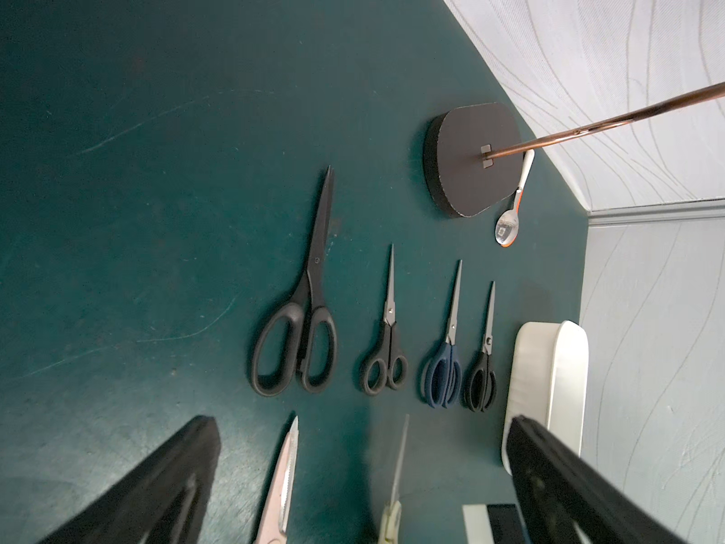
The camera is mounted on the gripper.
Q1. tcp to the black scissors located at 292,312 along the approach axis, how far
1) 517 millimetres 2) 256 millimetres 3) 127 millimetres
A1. 3

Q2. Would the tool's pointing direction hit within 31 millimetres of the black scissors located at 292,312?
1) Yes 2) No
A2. 2

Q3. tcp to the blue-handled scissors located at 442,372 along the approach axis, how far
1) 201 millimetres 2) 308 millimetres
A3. 1

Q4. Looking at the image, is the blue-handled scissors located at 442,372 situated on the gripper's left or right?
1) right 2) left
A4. 1

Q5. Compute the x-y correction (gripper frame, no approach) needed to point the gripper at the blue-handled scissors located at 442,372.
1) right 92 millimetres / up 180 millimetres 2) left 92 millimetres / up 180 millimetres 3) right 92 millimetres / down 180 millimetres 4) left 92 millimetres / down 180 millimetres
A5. 3

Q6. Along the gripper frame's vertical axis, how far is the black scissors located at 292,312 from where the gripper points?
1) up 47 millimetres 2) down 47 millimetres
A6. 2

